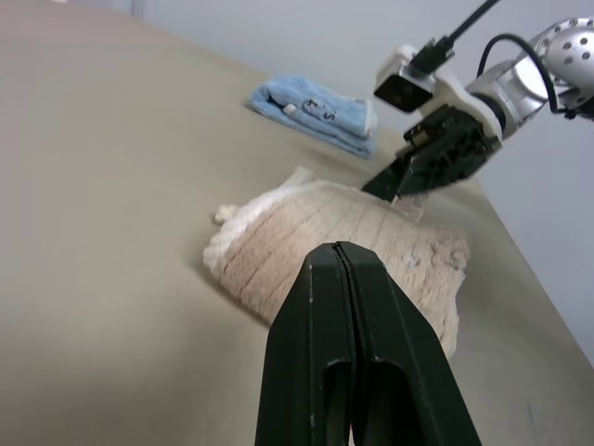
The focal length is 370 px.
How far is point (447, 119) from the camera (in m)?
0.280
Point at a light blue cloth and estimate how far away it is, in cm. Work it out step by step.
Location: (293, 101)
Endpoints: (261, 85), (376, 133)
Size in pixels = sqrt((376 - 261)**2 + (133 - 85)**2) = 125 px
Real size ~ 14.9 cm
Distance = focal length * real size / size in pixels = 370 * 14.9 / 125 = 44.1 cm
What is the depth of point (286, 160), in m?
0.337
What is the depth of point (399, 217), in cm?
22.1
